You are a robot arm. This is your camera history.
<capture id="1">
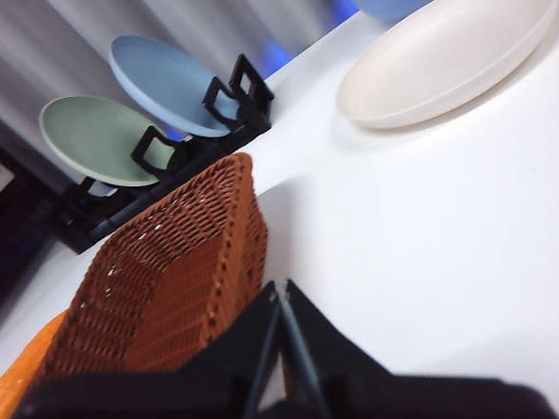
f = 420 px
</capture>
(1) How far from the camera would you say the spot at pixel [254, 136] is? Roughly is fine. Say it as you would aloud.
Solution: Five hundred seventy-two millimetres.
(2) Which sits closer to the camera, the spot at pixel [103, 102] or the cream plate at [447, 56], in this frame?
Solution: The cream plate at [447, 56].
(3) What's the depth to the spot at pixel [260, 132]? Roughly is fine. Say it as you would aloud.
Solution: Five hundred sixty-nine millimetres.
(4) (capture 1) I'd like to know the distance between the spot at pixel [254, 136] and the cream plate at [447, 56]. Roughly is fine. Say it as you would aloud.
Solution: Two hundred sixty-three millimetres.
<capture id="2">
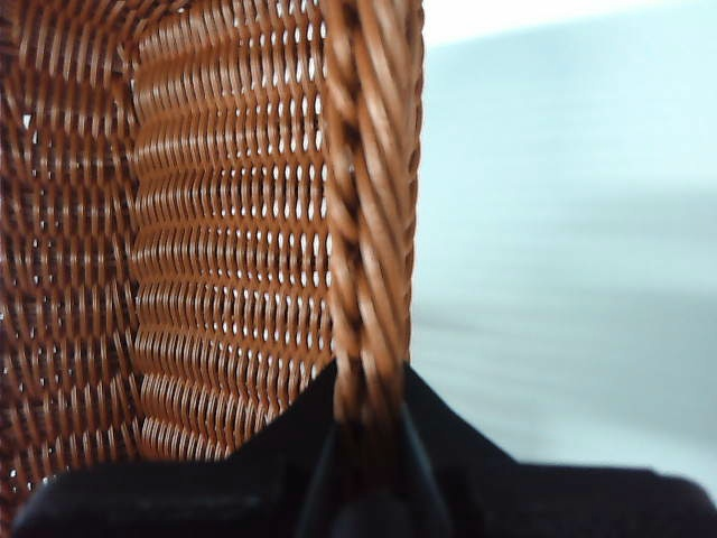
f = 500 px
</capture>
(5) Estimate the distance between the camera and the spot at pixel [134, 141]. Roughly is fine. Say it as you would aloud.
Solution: Two hundred fifty-four millimetres.
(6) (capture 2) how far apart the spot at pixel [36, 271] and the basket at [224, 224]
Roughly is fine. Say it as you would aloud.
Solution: Ninety-eight millimetres.
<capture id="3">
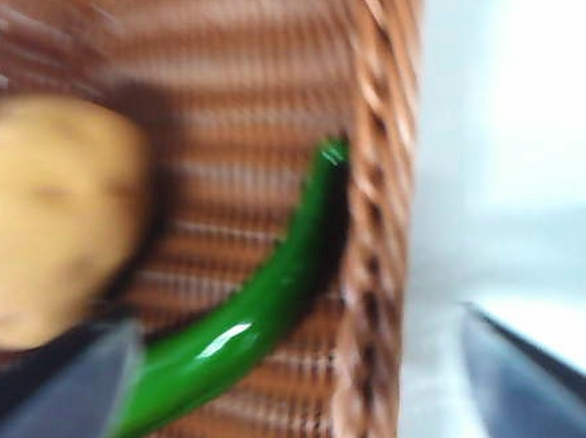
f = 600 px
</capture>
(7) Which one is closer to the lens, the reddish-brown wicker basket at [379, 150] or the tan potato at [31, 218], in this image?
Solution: The reddish-brown wicker basket.
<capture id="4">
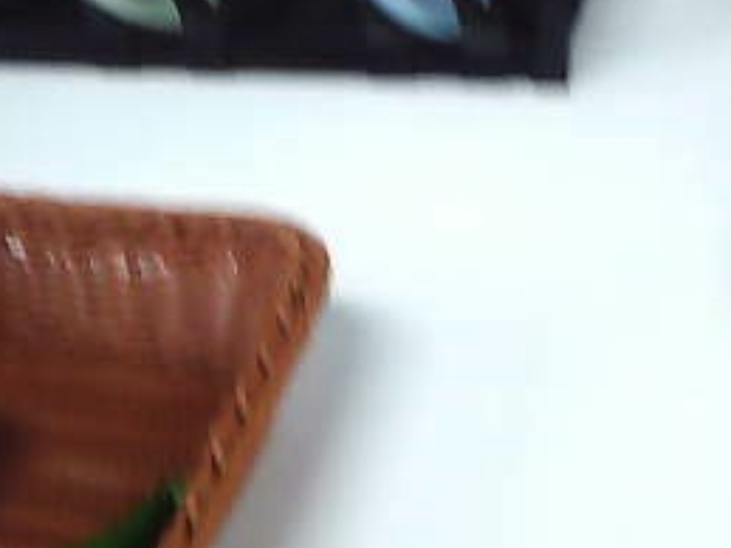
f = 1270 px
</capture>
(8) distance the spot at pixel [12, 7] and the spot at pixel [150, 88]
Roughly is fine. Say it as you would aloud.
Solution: Eighty-nine millimetres.
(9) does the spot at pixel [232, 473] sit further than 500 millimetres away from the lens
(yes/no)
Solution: No.
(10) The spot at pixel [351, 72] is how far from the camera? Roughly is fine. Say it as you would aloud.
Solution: Six hundred twelve millimetres.
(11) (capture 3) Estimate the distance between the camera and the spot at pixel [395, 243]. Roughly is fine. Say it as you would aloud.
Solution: One hundred forty-six millimetres.
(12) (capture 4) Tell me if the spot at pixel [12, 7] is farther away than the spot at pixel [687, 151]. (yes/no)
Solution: Yes.
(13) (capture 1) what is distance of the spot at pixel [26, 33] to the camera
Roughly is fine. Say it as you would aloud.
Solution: Seven hundred twenty-one millimetres.
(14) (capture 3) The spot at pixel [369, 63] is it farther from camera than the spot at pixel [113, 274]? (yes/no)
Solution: No.
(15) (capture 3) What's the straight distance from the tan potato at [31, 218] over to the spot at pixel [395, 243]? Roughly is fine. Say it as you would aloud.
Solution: One hundred eleven millimetres.
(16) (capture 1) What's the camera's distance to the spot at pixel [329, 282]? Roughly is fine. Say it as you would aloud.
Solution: Two hundred eighty-five millimetres.
